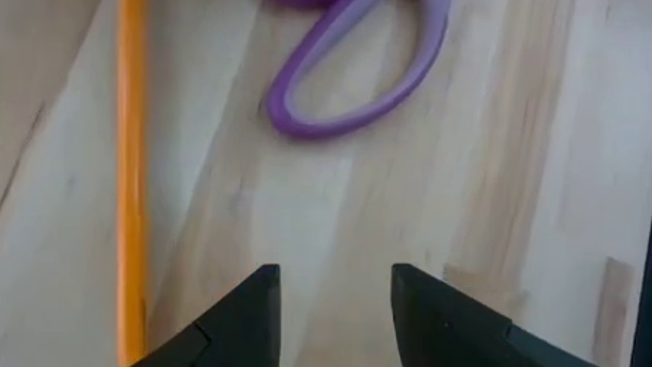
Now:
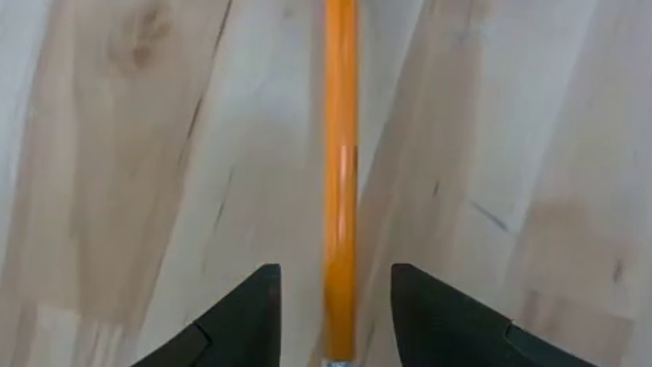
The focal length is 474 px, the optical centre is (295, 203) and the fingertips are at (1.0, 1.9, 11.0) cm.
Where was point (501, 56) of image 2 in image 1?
[271, 215]
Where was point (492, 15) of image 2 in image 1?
[261, 182]
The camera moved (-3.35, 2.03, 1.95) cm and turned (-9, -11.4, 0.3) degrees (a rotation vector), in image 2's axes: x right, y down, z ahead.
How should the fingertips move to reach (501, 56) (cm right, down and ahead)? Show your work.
Match in image 1: (271, 215)
Lens distortion: small
Without the rotation = (271, 215) rotated by (9, 11.4, -0.3) degrees = (366, 140)
Shift in x = 366 - 501 = -135 px
Pixels from centre = 366 - 295 = 71 px
Depth = (focal length * move right - pixels from centre * move ahead) / shift = (474 * (-3.35) - 71 * 1.95) / (-135) = (-1587.9 - 138.45) / (-135) = -1726.35 / (-135) = 12.8 cm
Right of the camera = (x - centre x) * depth / focal length = (501 - 295) * 12.8 / 474 = 5.6 cm
Down from the camera = (y - centre y) * depth / focal length = (56 - 203) * 12.8 / 474 = -4.0 cm
Offset = (right, down, depth) - fingertips = (5.6, -4.0, 12.8) - (1.0, 1.9, 11.0) = (4.6, -5.9, 1.8) cm
Would closing now pinch that exact spot? no
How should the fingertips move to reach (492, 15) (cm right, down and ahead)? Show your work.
Match in image 1: (261, 182)
Lens distortion: small
Without the rotation = (261, 182) rotated by (9, 11.4, -0.3) degrees = (356, 106)
Shift in x = 356 - 492 = -136 px
Pixels from centre = 356 - 295 = 61 px
Depth = (focal length * move right - pixels from centre * move ahead) / shift = (474 * (-3.35) - 61 * 1.95) / (-136) = (-1587.9 - 118.95) / (-136) = -1706.85 / (-136) = 12.6 cm
Right of the camera = (x - centre x) * depth / focal length = (492 - 295) * 12.6 / 474 = 5.2 cm
Down from the camera = (y - centre y) * depth / focal length = (15 - 203) * 12.6 / 474 = -5.0 cm
Offset = (right, down, depth) - fingertips = (5.2, -5.0, 12.6) - (1.0, 1.9, 11.0) = (4.2, -6.9, 1.6) cm
Would closing now pinch that exact spot? no
